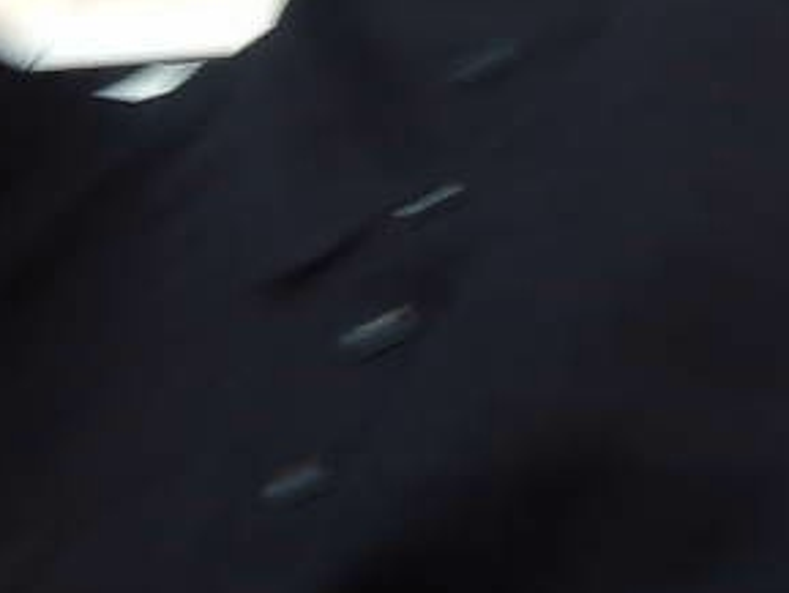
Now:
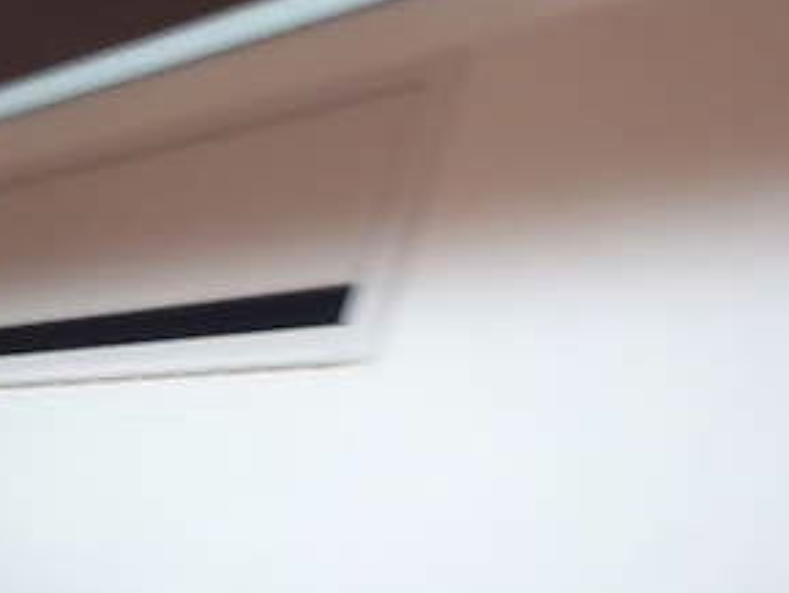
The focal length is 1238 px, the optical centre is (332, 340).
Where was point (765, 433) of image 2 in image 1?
out of view
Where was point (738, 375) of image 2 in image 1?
out of view
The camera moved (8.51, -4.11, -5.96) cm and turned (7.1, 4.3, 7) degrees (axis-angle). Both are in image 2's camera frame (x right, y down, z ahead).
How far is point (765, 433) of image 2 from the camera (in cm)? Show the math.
In image 1: out of view, so can't triangulate
Depth by eye ≈ 27.0 cm
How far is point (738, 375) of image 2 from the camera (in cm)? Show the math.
In image 1: out of view, so can't triangulate
Depth by eye ≈ 28.2 cm
